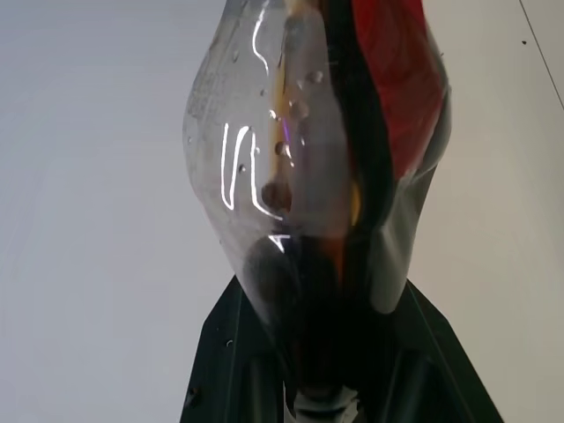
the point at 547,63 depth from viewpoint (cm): 27
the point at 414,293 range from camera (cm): 8
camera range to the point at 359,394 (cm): 7
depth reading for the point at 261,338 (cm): 7
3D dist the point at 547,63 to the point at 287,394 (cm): 32
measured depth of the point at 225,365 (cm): 6
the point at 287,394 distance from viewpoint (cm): 7
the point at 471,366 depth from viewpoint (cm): 6
